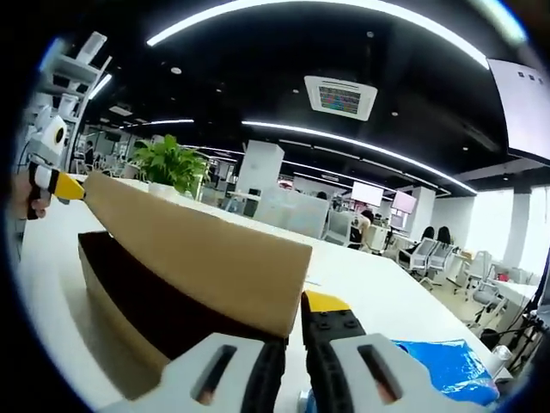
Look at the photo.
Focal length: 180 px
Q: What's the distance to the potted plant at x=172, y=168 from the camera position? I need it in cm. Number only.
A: 59.5
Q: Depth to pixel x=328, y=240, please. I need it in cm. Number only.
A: 260.9
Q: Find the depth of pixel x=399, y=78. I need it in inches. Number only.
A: 58.6
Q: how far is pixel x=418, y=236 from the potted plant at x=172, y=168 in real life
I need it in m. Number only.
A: 5.989
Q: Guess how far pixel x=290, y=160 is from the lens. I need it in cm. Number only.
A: 508.6
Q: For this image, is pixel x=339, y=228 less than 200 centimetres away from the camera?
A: No.
